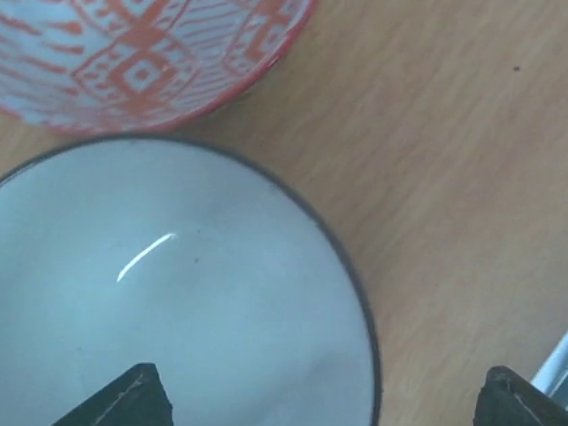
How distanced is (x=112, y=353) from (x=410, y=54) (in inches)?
5.67

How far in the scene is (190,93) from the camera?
0.178 meters

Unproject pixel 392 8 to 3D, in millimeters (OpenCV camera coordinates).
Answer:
(39, -73, 185)

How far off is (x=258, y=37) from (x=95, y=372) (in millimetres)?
123

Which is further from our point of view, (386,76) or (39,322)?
(386,76)

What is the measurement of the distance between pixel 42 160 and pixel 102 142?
15 mm

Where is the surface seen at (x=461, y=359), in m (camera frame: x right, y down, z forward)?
(0.059, 0.048, 0.172)

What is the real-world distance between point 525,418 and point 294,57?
0.483ft

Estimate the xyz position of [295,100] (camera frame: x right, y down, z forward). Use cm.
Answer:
(0.4, -4.0, 18.7)

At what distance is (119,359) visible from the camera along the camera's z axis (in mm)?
183

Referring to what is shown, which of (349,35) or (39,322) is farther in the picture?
(349,35)

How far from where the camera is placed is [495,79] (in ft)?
0.584

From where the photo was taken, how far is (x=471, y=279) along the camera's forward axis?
0.569 feet

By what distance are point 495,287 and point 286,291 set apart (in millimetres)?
69

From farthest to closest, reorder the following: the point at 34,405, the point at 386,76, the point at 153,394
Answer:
the point at 386,76 → the point at 34,405 → the point at 153,394

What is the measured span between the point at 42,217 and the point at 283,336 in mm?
81

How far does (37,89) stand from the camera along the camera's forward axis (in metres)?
0.158

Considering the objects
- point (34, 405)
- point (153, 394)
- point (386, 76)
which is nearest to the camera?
point (153, 394)

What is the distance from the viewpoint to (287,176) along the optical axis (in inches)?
7.32

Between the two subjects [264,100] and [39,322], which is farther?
[264,100]

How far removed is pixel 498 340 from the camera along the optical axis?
170 millimetres

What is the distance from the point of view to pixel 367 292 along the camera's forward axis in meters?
0.178

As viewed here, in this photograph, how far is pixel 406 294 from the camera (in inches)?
6.93
